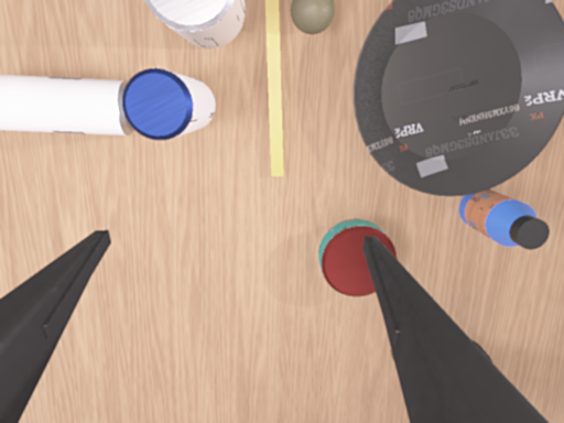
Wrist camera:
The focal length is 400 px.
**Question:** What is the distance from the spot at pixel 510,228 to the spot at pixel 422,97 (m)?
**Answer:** approximately 0.16 m

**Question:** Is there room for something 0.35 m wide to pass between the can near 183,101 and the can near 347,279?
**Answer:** no

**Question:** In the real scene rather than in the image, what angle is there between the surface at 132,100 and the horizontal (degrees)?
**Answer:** approximately 0 degrees

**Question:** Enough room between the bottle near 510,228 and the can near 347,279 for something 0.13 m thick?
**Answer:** no

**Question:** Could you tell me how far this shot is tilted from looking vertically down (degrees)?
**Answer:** approximately 15 degrees

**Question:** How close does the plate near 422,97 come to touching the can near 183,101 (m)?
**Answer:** approximately 0.14 m

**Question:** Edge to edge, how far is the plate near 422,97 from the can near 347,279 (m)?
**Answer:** approximately 0.05 m

